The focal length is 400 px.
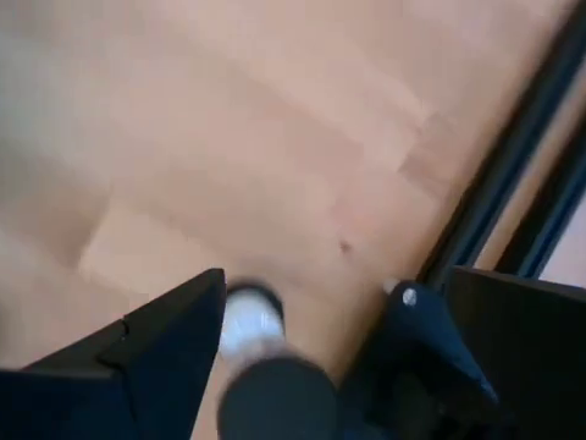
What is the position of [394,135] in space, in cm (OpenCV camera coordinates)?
(6.5, -5.4, 24.9)

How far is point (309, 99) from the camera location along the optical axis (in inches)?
9.15

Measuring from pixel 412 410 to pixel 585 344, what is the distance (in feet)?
0.566

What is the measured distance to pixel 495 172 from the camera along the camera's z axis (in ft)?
0.849

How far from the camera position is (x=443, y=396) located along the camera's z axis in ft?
0.686

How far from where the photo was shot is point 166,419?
0.239 feet

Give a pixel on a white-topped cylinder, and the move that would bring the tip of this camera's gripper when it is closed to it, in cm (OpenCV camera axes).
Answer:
(253,324), offset (-3.4, 3.6, 9.7)

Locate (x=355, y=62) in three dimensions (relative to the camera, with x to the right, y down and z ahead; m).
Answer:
(0.038, -0.094, 0.236)

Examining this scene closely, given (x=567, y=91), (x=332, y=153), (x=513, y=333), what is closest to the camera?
(x=513, y=333)

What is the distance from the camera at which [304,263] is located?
24.7cm

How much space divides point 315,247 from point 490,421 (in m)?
0.128

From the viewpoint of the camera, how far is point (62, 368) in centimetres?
5.8

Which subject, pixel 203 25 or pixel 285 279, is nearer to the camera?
pixel 203 25

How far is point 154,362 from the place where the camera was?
0.069 metres

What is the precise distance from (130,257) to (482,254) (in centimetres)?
22.2

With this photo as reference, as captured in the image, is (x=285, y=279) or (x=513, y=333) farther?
(x=285, y=279)

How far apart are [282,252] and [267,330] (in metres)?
0.052

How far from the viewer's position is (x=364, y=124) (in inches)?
9.57
